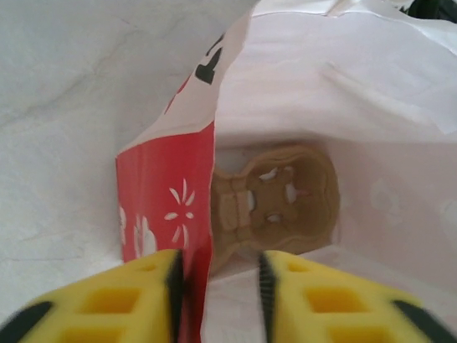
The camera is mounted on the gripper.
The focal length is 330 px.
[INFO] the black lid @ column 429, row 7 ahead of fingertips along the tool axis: 33 cm
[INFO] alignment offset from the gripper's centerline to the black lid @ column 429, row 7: right 24 cm and up 5 cm
